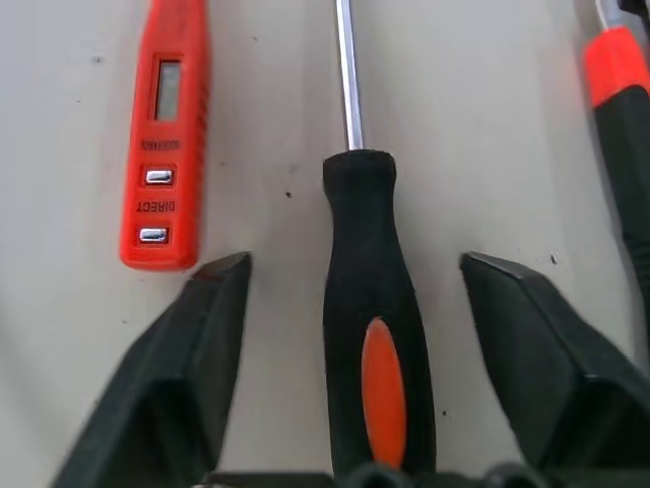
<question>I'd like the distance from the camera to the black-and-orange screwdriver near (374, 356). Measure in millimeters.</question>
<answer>84 mm</answer>
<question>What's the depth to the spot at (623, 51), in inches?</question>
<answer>4.2 in</answer>
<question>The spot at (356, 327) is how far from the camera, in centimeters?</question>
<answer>8.6 cm</answer>
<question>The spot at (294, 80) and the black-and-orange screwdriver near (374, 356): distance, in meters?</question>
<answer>0.075 m</answer>
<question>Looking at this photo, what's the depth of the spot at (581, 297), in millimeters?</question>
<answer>105 mm</answer>
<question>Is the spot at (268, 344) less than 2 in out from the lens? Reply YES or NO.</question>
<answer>NO</answer>
